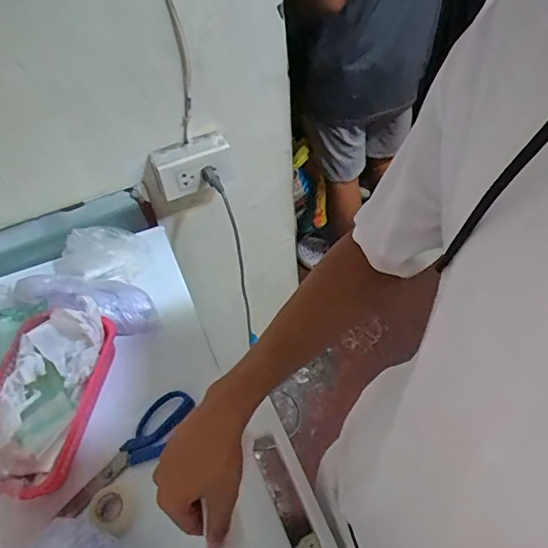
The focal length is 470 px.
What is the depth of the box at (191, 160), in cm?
76.8
